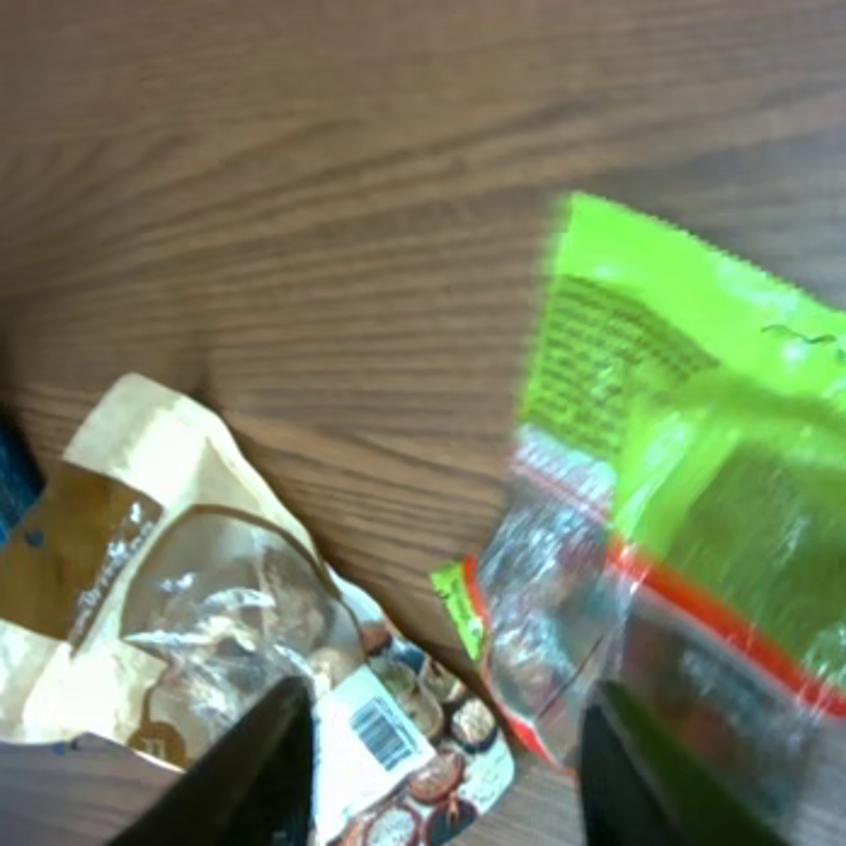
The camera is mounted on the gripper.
[request] The gripper needs to line up with the white barcode label at pixel (372,747); what side-to-side move does that take?
[reply] 1.0 inches to the left
[request] Advance the TCP 9.2 inches along its approach direction: would it remain short of the white barcode label at pixel (372,747)?
[reply] no
[request] How far above or below the gripper's pointing line does the white barcode label at pixel (372,747) sit in the in-hand camera?
[reply] 5.7 inches down
